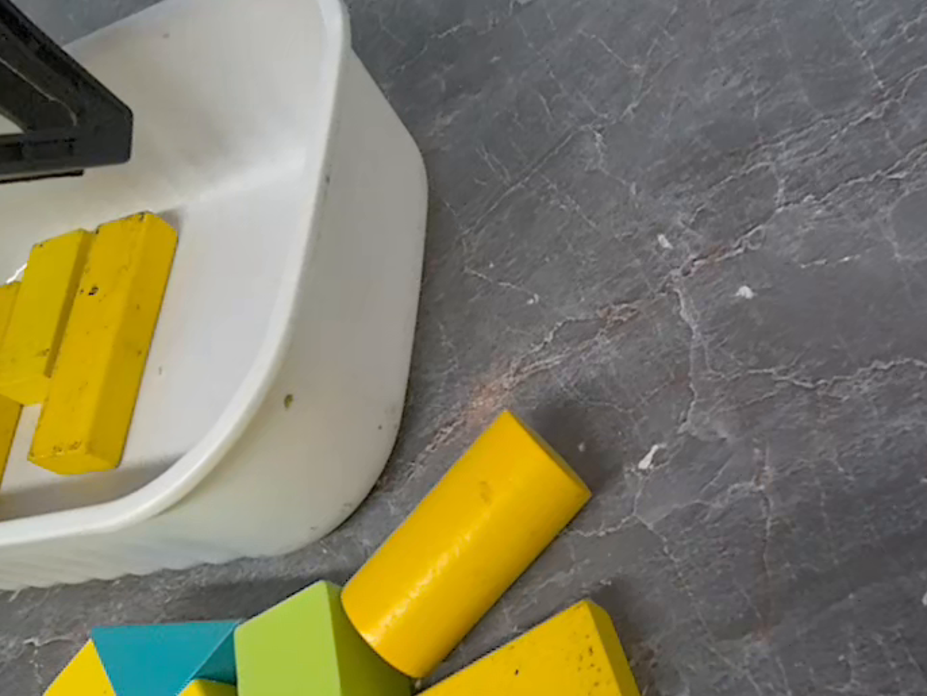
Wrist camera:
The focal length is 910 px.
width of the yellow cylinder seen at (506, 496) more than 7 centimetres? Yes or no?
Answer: no
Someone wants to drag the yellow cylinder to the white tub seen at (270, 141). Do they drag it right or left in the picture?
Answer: left
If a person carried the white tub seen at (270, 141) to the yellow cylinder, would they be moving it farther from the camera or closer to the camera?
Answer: closer
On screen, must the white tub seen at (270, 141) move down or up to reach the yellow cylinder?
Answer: down
